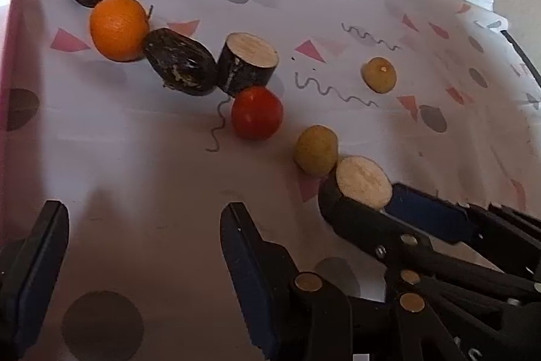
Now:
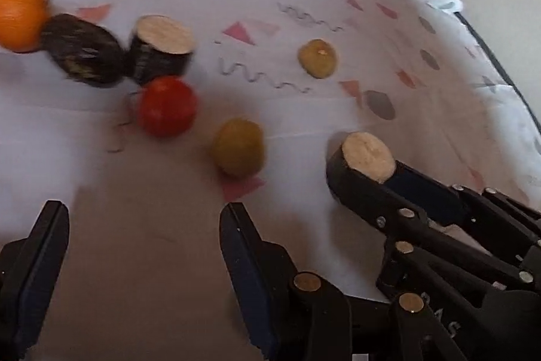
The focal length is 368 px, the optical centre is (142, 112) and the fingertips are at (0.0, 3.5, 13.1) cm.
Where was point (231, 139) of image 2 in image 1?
[311, 144]
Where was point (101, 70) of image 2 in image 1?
[200, 80]
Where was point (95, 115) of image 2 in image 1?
[193, 119]
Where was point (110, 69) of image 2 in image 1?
[205, 79]
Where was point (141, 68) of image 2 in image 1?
[230, 79]
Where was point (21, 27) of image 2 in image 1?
[125, 38]
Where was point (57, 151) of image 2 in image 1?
[158, 149]
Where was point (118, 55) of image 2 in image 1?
[211, 67]
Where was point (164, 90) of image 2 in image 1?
[254, 99]
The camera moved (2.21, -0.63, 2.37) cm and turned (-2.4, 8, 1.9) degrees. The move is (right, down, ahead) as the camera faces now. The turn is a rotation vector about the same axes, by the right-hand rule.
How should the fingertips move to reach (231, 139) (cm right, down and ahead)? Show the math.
Same point in image 1: (311, 144)
Lens distortion: too large to triangulate
Depth by eye: about 16.3 cm
Right of the camera: about 4.1 cm
Down from the camera: about 1.2 cm
Offset = (right, down, depth) - fingertips = (4.1, 1.2, 16.3) - (0.0, 3.5, 13.1) = (4.1, -2.3, 3.2) cm
Between the fingers? no
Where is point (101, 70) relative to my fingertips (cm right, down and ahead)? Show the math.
Same point in image 1: (200, 80)
Lens distortion: small
Without the rotation = (200, 80) rotated by (2.4, -8, -1.9) degrees = (147, 64)
Parallax in x = 147 - 101 = 46 px
Pixels from centre = 147 - 142 = 5 px
Depth = (focal length * move right - pixels from centre * move ahead) / parallax = (368 * 2.21 - 5 * 2.37) / 46 = (813.28 - 11.85) / 46 = 801.43 / 46 = 17.4 cm
Right of the camera = (x - centre x) * depth / focal length = (101 - 142) * 17.4 / 368 = -1.9 cm
Down from the camera = (y - centre y) * depth / focal length = (70 - 112) * 17.4 / 368 = -2.0 cm
Offset = (right, down, depth) - fingertips = (-1.9, -2.0, 17.4) - (0.0, 3.5, 13.1) = (-1.9, -5.5, 4.3) cm
Between the fingers? no
